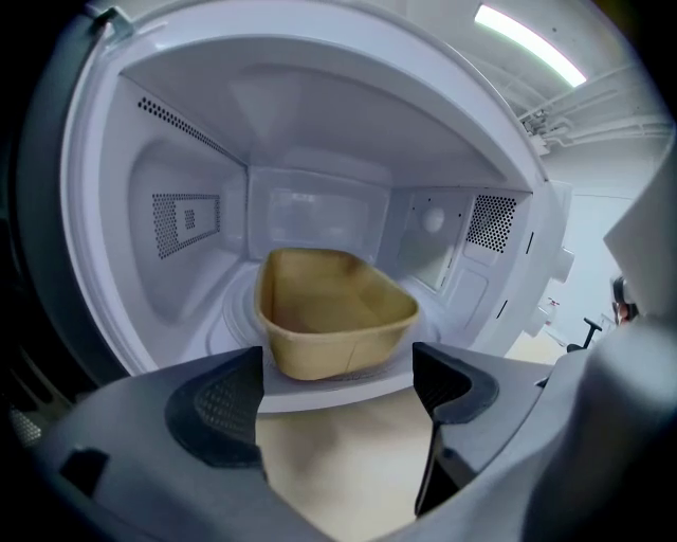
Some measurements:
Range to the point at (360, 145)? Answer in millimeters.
147 mm
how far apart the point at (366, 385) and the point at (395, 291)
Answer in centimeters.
8 cm
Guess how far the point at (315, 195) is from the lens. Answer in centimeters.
29 cm
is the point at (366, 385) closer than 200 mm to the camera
yes
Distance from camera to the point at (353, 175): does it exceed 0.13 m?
yes
